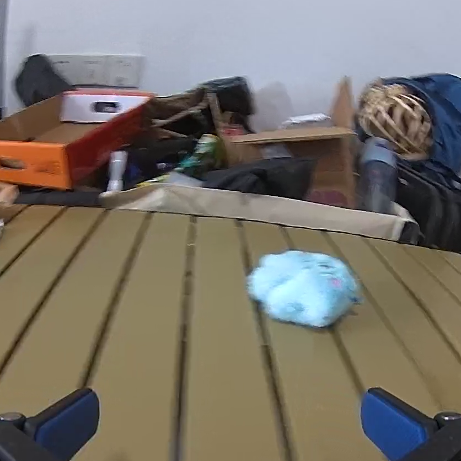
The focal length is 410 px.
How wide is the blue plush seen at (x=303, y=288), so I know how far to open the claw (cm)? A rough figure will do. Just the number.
10
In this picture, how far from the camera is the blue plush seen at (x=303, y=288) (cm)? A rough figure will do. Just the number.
33
